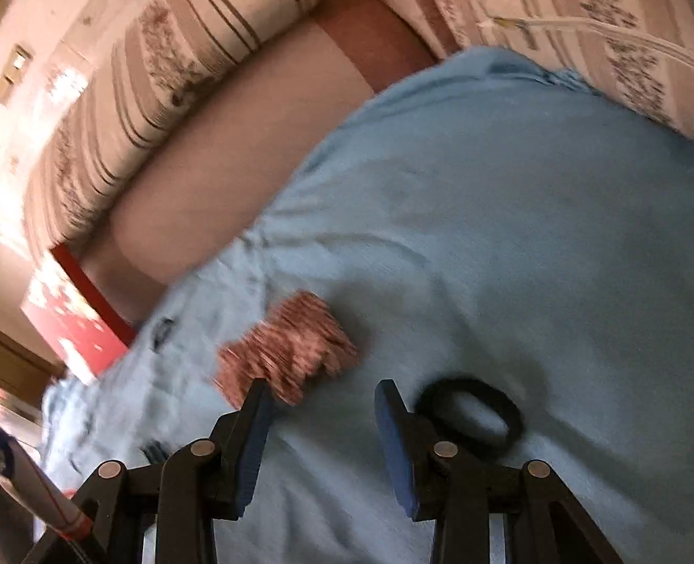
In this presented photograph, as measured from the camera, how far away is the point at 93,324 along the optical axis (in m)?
0.420

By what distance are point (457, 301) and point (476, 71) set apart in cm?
25.2

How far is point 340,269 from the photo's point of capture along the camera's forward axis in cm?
23.6

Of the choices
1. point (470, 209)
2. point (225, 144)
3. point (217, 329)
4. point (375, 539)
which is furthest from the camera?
point (225, 144)

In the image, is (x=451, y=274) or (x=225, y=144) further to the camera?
(x=225, y=144)

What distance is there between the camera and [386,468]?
0.130 m

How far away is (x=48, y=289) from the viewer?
389 mm

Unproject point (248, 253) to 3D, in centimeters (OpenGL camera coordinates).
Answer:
(-11.2, 3.3, -35.2)

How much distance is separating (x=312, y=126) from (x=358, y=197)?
6.62 inches

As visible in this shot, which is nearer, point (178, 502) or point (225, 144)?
point (178, 502)

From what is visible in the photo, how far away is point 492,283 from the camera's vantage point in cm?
15.8

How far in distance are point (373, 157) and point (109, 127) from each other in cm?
36.9

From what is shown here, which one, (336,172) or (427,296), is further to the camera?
(336,172)

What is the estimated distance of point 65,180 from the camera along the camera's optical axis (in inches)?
14.18

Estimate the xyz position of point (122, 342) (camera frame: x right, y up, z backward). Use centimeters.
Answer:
(-37.6, -9.7, -43.7)

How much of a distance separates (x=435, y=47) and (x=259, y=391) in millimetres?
454

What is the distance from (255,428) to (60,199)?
1.861 ft

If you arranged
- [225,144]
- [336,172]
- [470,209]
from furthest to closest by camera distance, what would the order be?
1. [225,144]
2. [336,172]
3. [470,209]

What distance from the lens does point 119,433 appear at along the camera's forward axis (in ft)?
1.017

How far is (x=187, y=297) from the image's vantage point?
39.9 centimetres

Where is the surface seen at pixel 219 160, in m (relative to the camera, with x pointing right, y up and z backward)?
(-0.172, 0.171, -0.396)

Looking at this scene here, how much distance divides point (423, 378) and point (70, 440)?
742 millimetres

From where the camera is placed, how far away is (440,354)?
15.6 centimetres
